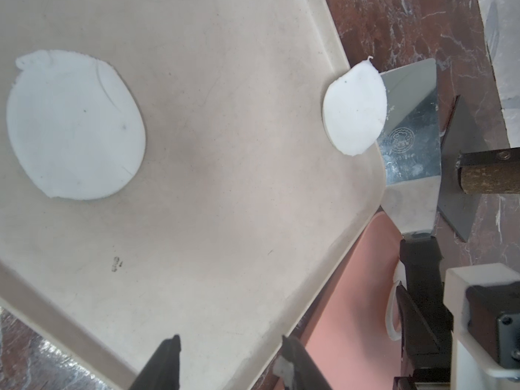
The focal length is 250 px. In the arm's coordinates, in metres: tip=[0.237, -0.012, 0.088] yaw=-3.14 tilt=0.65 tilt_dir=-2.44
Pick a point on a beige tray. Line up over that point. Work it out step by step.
Beige tray: pixel (205, 256)
Where the gripper would land: (171, 288)
Offset right in the picture ≈ 0.023 m
Offset up in the picture ≈ 0.016 m
Picture right, in the arm's axes = (cos(yaw), sin(yaw)) = (cos(-3.14), sin(-3.14)) = (-1.000, -0.002)
Picture up, in the arm's axes = (-sin(yaw), cos(yaw)) = (0.002, -1.000)
Move = offset right × picture right + offset up × picture up = 0.023 × (-1.000, -0.002) + 0.016 × (0.002, -1.000) = (-0.023, -0.016) m
Target = tip + move = (0.237, -0.012) + (-0.023, -0.016) = (0.214, -0.028) m
Distance to move = √((-0.023)² + (-0.016)²) = 0.028 m
Already lined up (within 0.02 m)? 0.028 ≥ 0.02, so no
